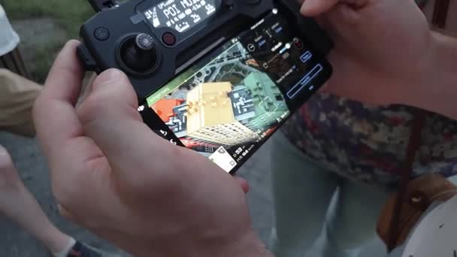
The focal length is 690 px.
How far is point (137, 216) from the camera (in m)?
0.42
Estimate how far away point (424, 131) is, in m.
0.57
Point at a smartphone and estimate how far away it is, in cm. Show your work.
Position in the image: (237, 92)
Edges: (164, 138), (313, 46)
Size in pixels = sqrt((313 - 164)**2 + (138 - 46)**2) = 175 px
Actual size ~ 13.0 cm
Depth = focal length * actual size / size in pixels = 690 * 13.0 / 175 = 51.3 cm
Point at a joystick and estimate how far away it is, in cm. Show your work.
Position in the image: (140, 53)
Edges: (128, 38), (152, 70)
Size in pixels = sqrt((152 - 128)**2 + (70 - 38)**2) = 40 px
Actual size ~ 2.8 cm
Depth = focal length * actual size / size in pixels = 690 * 2.8 / 40 = 48.3 cm
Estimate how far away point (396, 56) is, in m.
0.52
